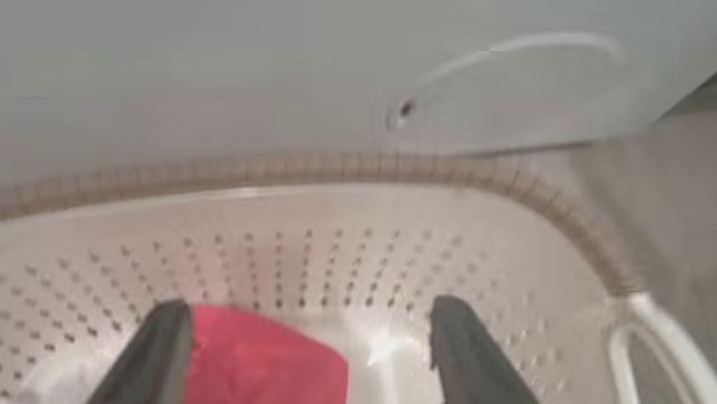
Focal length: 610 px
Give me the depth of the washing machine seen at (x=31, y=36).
19.2 cm
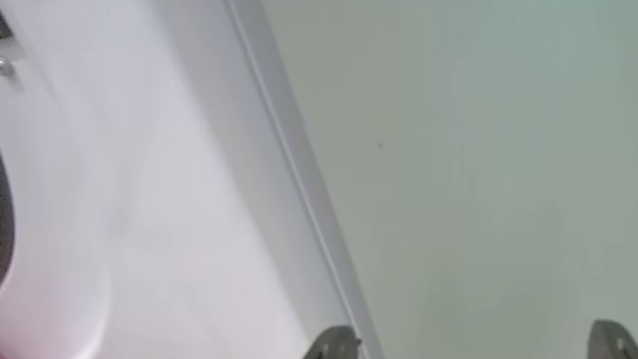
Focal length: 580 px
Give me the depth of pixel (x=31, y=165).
34.4 cm
